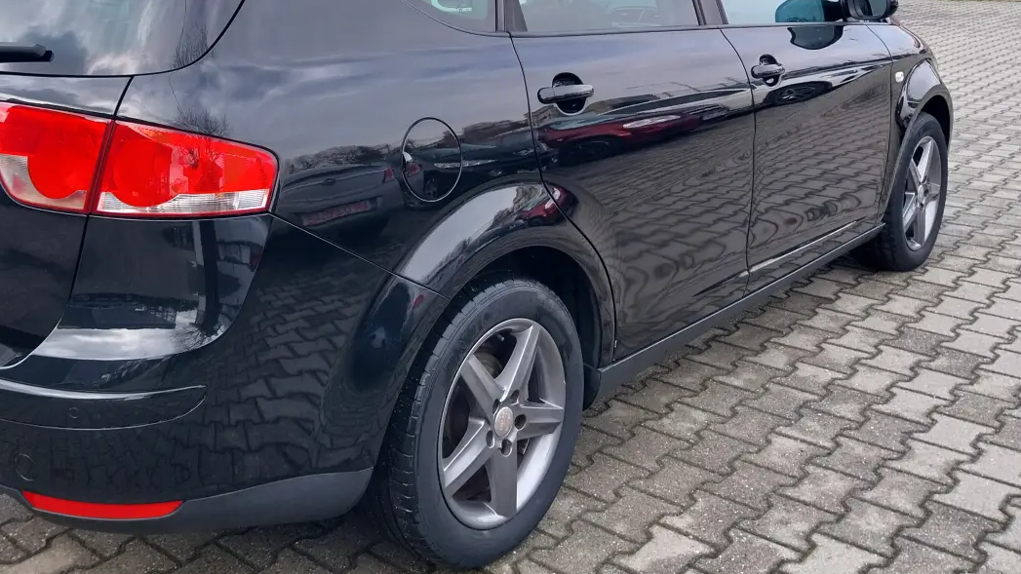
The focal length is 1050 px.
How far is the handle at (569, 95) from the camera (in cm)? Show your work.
Opposite edges: (538, 95), (593, 89)
Real span ≈ 12.3 cm
Span in pixels = √((593 − 538)² + (95 − 89)²) = 55 px
Depth = focal length × real span / span in pixels = 1050 × 12.3 / 55 = 234.8 cm
